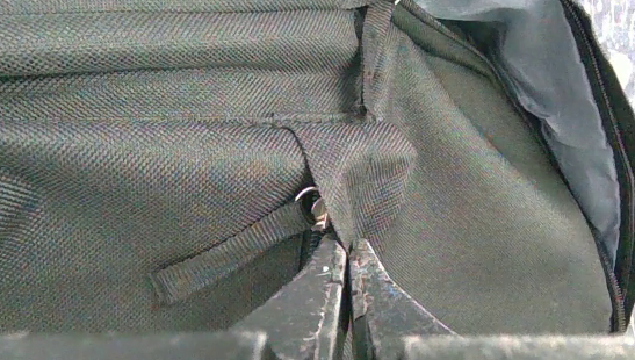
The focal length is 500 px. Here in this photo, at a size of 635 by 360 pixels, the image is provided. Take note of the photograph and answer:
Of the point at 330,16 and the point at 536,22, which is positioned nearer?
the point at 330,16

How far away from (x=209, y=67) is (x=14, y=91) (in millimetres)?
49

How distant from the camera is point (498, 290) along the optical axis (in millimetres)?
230

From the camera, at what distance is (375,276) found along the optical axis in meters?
0.105

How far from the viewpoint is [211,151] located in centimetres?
13.7

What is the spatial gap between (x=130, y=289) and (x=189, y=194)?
0.032 meters

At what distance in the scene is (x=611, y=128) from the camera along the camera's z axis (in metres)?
0.220

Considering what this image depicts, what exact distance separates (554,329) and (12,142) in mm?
241

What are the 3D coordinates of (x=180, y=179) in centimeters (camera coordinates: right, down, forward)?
(-3.5, 0.0, 13.4)

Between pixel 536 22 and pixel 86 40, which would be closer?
pixel 86 40

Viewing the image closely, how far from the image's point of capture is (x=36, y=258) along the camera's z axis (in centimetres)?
13.1

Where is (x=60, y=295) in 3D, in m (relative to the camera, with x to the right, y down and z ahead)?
(-0.066, 0.030, 0.134)

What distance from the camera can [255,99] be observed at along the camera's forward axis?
15.5 centimetres

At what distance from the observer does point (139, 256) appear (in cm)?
13.9

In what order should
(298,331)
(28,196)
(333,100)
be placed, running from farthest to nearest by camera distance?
(333,100), (28,196), (298,331)

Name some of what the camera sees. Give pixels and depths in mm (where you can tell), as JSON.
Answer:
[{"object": "small metal ring", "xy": [310, 202]}, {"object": "student bag", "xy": [103, 77], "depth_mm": 138}]

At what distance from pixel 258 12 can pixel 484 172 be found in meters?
0.118

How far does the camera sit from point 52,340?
0.114 ft
